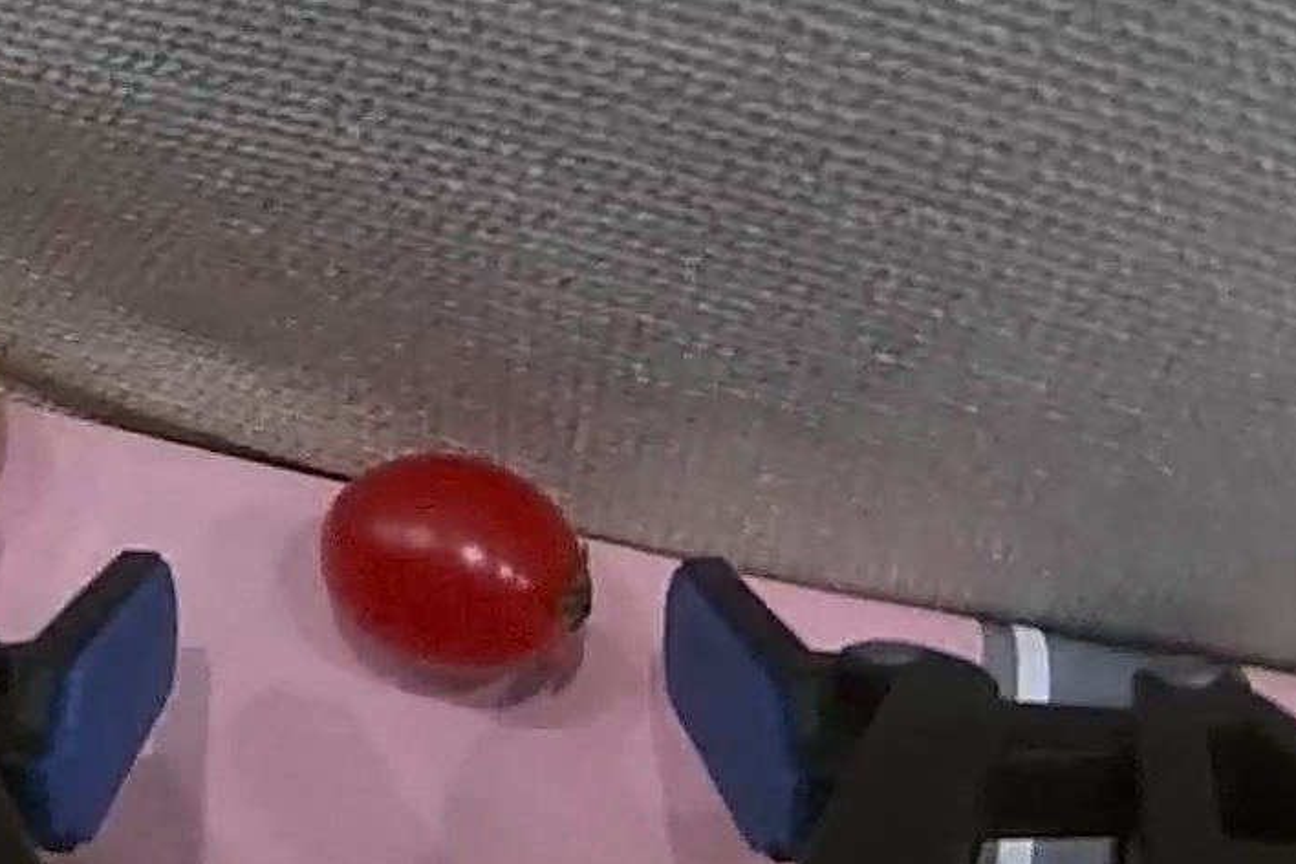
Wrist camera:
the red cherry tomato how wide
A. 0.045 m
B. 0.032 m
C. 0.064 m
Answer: B.
